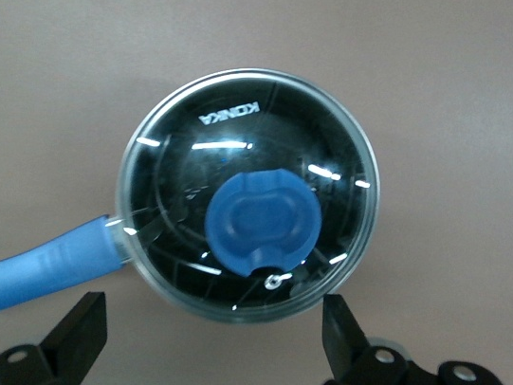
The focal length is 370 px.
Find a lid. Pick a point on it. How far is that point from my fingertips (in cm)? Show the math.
Where the fingertips would meet: pixel (216, 300), depth ≈ 16.4 cm
Lid: pixel (249, 183), depth ≈ 19.2 cm
Forward = object depth − fingertip depth = 19.2 − 16.4 = 2.8 cm
Right of the fingertips ≈ 1.6 cm
Down from the fingertips ≈ -5.1 cm
Straight-line distance = √(forward² + right² + down²) = √(2.8² + 1.6² + (-5.1)²) = 6.0 cm
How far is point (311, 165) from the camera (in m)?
0.240
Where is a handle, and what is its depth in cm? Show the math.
Position in the image: (82, 254)
Edge pixels: (13, 257), (29, 299)
Size in the image = √((29 − 13)² + (299 − 257)²) = 45 px
Physical size ≈ 2.8 cm
Distance = focal length × physical size ÷ size in the image = 370 × 2.8 ÷ 45 = 23.0 cm
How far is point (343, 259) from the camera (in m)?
0.252
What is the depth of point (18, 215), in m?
0.314
